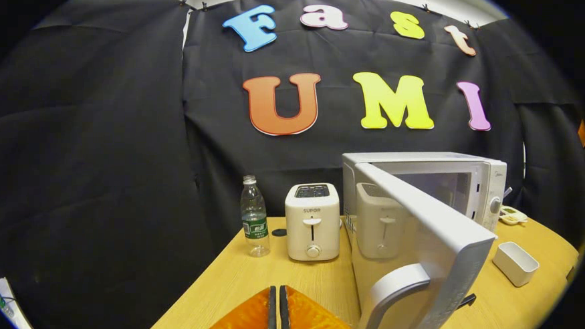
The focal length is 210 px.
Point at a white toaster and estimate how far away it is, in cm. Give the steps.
Position in the image: (313, 222)
Edges: (286, 222), (339, 222)
Apparent span = 339 - 286 = 53 px
Actual span: about 11.2 cm
Distance from the camera = focal length * actual span / apparent span = 210 * 11.2 / 53 = 44.4 cm
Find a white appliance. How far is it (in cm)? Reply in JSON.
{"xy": [420, 243], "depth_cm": 11.5}
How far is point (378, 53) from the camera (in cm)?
66.8
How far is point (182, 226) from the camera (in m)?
0.74
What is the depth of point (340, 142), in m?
0.77
